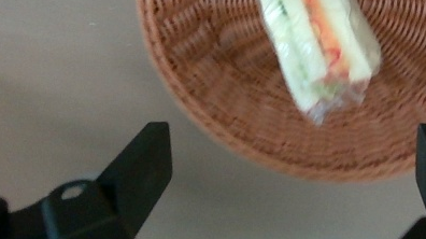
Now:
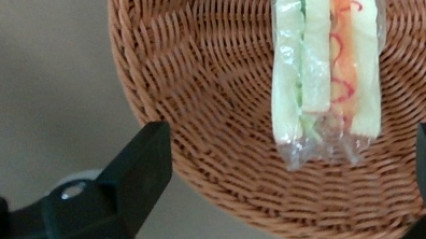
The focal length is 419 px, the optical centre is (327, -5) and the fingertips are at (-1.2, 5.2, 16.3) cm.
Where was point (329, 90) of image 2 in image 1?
[321, 59]
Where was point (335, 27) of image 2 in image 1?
[311, 14]
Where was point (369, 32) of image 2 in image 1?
[335, 5]
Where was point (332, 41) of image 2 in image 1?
[313, 25]
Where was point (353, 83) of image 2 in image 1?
[337, 46]
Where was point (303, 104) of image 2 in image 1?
[308, 78]
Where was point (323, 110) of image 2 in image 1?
[323, 75]
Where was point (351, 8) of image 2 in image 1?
out of view
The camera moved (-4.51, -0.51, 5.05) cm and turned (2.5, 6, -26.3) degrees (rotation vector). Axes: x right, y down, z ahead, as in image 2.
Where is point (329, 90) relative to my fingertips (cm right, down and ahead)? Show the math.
In image 1: (321, 59)
Lens distortion: small
With the camera's turn undone = (321, 59) rotated by (-2.5, -6, 26.3) degrees = (246, 59)
Shift in x = 246 - 329 = -83 px
Pixels from centre = 246 - 327 = -81 px
Depth = (focal length × move right - pixels from centre × move ahead) / shift = (419 × (-4.51) - (-81) × 5.05) / (-83) = (-1889.69 - (-409.05)) / (-83) = -1480.64 / (-83) = 17.8 cm
Right of the camera = (x - centre x) × depth / focal length = (329 - 327) × 17.8 / 419 = 0.1 cm
Down from the camera = (y - centre y) × depth / focal length = (90 - (-5)) × 17.8 / 419 = 4.0 cm
Offset = (right, down, depth) - fingertips = (0.1, 4.0, 17.8) - (-1.2, 5.2, 16.3) = (1.3, -1.2, 1.5) cm
Between the fingers? no
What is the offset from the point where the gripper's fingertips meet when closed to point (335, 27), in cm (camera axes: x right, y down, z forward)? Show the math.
In image 1: (311, 14)
Lens distortion: small
With the camera's turn undone = (311, 14) rotated by (-2.5, -6, 26.3) degrees = (257, 13)
Shift in x = 257 - 335 = -78 px
Pixels from centre = 257 - 327 = -70 px
Depth = (focal length × move right - pixels from centre × move ahead) / shift = (419 × (-4.51) - (-70) × 5.05) / (-78) = (-1889.69 - (-353.5)) / (-78) = -1536.19 / (-78) = 19.7 cm
Right of the camera = (x - centre x) × depth / focal length = (335 - 327) × 19.7 / 419 = 0.4 cm
Down from the camera = (y - centre y) × depth / focal length = (27 - (-5)) × 19.7 / 419 = 1.5 cm
Offset = (right, down, depth) - fingertips = (0.4, 1.5, 19.7) - (-1.2, 5.2, 16.3) = (1.6, -3.7, 3.4) cm
Between the fingers? no
